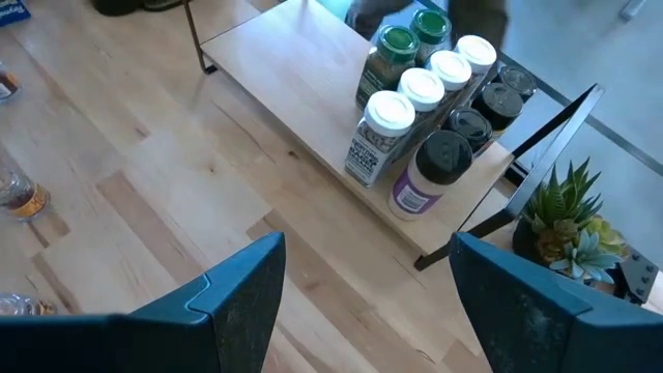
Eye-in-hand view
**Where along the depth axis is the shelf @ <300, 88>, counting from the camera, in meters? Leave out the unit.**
0.438

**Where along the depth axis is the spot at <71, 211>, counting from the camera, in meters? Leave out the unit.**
0.368

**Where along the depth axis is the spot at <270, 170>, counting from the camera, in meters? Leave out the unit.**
0.430

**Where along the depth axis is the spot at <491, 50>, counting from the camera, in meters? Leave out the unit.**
0.363

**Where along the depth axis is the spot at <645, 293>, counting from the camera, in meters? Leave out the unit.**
0.407

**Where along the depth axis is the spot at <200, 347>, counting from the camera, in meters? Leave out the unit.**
0.054

